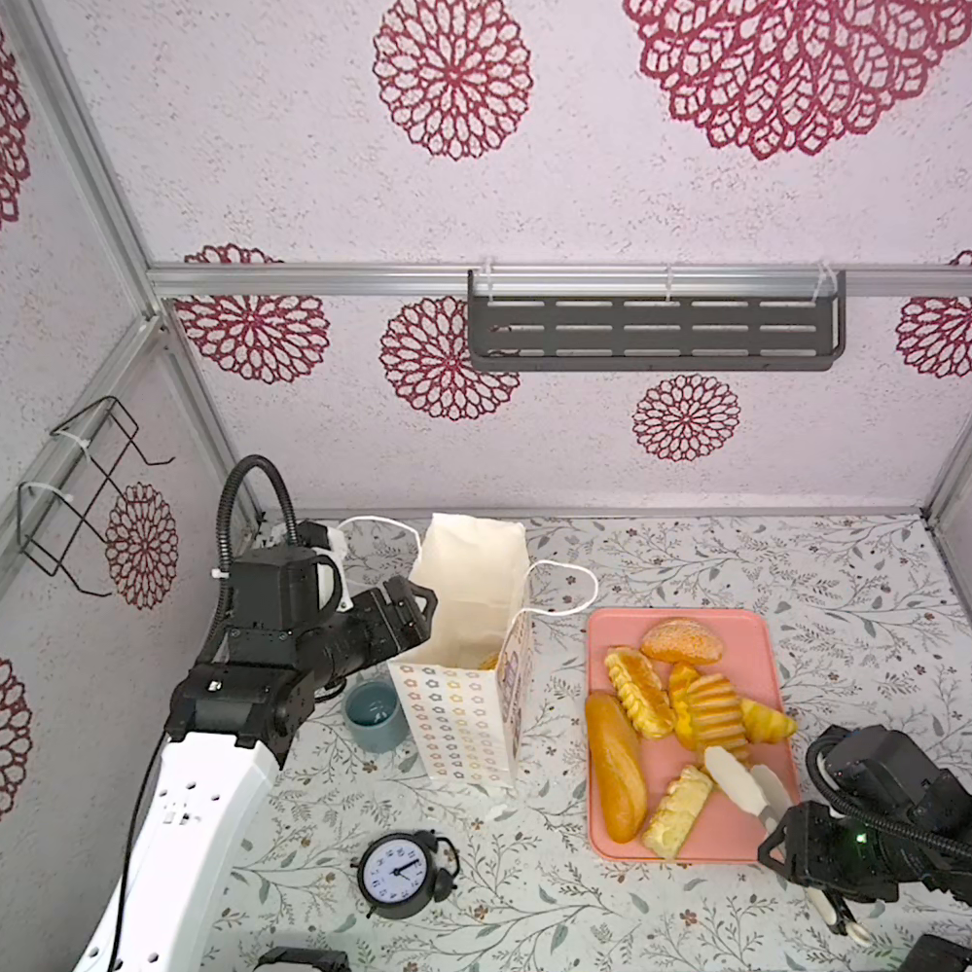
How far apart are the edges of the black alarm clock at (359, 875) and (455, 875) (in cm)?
11.0
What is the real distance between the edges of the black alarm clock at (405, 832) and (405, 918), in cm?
9.3
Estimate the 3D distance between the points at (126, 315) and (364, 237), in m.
0.33
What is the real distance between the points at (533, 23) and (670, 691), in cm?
78.7
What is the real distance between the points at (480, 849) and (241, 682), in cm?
46.6
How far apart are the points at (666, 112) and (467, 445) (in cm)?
54.7
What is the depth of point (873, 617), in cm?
110.8
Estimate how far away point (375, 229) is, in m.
0.91
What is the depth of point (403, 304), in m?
0.99
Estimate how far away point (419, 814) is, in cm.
90.3
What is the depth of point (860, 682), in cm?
102.7
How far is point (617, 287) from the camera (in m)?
0.94
